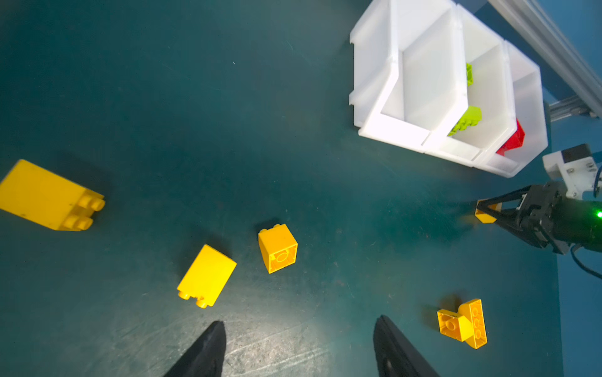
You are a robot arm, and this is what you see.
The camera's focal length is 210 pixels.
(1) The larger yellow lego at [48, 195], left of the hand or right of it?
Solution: Left
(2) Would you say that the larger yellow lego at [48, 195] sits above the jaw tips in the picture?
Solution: Yes
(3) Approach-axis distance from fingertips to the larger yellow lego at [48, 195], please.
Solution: 0.065 metres
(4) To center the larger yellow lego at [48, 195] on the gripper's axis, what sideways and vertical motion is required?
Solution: Left by 0.170 metres; up by 0.024 metres
